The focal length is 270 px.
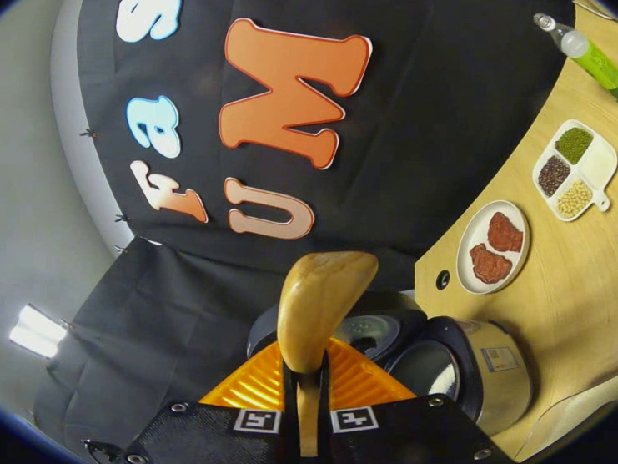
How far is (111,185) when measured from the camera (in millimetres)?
931

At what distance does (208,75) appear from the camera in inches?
18.98

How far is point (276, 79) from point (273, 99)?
0.053 m

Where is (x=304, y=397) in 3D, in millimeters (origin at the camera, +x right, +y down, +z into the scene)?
(-1, 81, 95)

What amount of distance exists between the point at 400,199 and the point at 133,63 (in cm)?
85.6

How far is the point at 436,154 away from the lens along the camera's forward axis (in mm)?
534

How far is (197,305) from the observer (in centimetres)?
101.9

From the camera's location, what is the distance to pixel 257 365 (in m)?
0.104

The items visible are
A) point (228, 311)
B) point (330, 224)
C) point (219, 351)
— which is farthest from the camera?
point (228, 311)

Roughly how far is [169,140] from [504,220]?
0.878m

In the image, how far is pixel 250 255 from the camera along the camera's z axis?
3.461 feet

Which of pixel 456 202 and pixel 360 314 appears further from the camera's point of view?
pixel 456 202

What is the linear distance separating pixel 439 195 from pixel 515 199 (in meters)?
0.208

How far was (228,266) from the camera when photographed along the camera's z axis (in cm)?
114.1

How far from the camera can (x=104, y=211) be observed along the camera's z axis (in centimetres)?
117.5

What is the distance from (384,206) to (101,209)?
1444mm

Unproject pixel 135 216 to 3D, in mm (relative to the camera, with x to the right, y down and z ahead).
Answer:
(-802, -69, 1057)

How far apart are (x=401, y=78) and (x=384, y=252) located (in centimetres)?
60.9

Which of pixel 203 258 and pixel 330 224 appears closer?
pixel 330 224

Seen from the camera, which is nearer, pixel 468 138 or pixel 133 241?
pixel 468 138

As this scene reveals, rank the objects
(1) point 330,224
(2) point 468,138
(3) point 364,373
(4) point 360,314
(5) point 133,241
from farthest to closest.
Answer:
(5) point 133,241
(1) point 330,224
(2) point 468,138
(4) point 360,314
(3) point 364,373

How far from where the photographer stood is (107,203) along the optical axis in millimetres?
1106

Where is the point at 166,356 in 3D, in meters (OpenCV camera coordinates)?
(-0.561, 0.577, 0.856)
